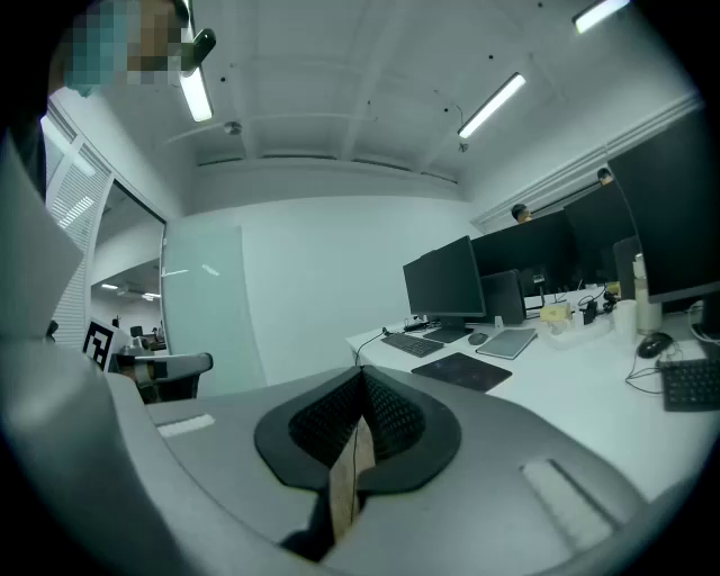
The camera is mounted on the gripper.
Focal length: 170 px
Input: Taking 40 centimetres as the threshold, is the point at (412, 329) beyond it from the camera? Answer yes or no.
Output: Yes.
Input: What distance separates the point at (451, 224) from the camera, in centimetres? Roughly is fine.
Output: 287 centimetres.
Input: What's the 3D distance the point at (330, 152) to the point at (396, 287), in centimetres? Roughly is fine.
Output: 267 centimetres.
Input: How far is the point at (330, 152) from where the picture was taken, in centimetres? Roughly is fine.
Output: 259 centimetres.
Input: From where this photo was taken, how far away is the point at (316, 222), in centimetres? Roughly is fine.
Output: 216 centimetres.
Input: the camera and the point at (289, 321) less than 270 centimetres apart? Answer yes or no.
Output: Yes.
